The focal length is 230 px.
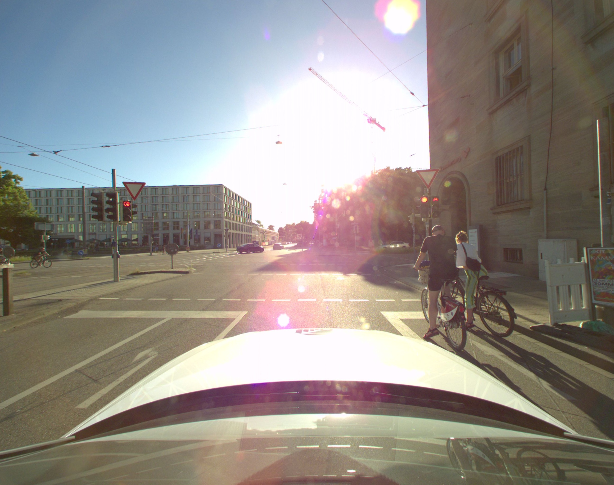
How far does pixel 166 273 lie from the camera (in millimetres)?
11435

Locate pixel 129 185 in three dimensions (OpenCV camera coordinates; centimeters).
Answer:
(-725, -221, 916)

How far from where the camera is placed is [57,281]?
10.4 meters

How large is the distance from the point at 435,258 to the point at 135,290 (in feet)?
28.6

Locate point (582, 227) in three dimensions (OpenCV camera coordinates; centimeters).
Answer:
(750, -38, 636)

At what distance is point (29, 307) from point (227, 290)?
4.51m

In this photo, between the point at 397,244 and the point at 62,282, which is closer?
the point at 62,282

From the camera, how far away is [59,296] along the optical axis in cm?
663

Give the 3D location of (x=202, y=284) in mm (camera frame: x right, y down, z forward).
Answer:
(-4134, 1614, 8742)

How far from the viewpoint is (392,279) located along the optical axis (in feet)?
31.4

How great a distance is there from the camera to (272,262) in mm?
17579

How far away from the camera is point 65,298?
6521 millimetres

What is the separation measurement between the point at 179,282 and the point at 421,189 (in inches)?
1685

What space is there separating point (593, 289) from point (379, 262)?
13.2m

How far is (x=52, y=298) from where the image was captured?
255 inches

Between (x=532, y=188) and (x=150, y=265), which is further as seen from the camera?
(x=150, y=265)

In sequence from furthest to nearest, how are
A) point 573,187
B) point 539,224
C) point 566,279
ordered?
1. point 539,224
2. point 573,187
3. point 566,279

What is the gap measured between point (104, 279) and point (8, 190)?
51603 millimetres

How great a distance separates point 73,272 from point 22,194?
134ft

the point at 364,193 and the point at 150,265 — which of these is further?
the point at 364,193

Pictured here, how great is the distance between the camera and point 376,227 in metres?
43.4

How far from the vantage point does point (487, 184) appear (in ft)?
32.1

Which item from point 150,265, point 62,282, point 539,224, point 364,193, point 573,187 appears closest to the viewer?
point 573,187
